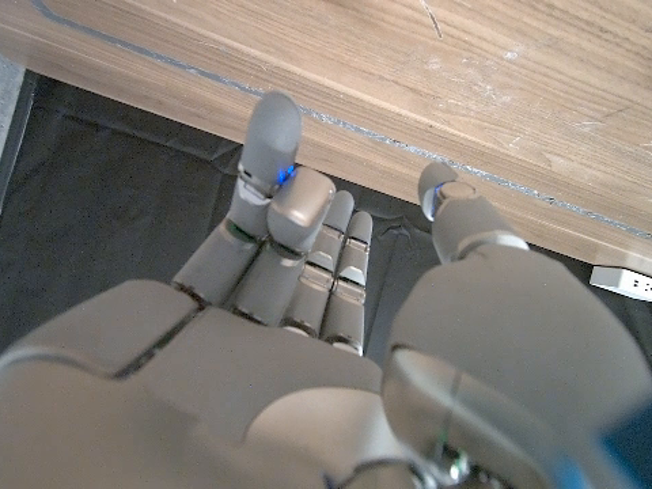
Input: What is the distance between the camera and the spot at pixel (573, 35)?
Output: 186 millimetres
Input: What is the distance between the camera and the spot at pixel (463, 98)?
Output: 272 millimetres
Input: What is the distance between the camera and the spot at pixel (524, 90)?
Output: 241 millimetres
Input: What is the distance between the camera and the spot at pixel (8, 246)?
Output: 567 millimetres
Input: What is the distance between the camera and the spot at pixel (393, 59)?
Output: 250 millimetres
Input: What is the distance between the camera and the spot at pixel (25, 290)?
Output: 567 millimetres
